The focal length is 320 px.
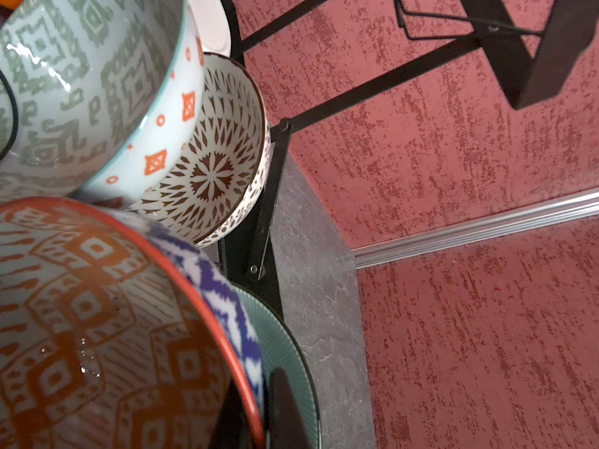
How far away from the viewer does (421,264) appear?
784mm

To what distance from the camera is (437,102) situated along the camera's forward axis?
0.534 m

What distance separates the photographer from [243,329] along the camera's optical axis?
7.6 centimetres

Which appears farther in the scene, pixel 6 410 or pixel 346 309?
pixel 346 309

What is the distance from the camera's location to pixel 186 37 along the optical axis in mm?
102

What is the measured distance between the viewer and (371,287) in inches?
31.63

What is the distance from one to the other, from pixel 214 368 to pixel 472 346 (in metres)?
0.663

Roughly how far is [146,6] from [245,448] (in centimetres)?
15.9

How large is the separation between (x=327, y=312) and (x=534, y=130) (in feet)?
1.424

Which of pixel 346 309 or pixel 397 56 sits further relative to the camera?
pixel 346 309

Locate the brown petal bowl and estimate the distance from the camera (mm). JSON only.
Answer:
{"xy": [215, 166], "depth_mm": 210}

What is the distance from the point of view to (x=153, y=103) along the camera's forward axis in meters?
0.093

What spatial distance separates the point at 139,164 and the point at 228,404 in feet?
0.236

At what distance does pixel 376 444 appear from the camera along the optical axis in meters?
0.634

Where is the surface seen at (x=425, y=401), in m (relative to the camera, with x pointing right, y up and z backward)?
(0.220, -0.297, -0.643)

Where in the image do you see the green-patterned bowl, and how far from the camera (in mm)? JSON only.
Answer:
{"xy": [75, 71], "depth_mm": 149}

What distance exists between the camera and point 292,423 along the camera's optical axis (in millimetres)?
75

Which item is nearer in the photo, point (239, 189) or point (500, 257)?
point (239, 189)

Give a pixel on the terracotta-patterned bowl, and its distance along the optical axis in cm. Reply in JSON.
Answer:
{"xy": [75, 352], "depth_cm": 12.0}

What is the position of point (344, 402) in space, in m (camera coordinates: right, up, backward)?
(0.059, -0.239, -0.497)
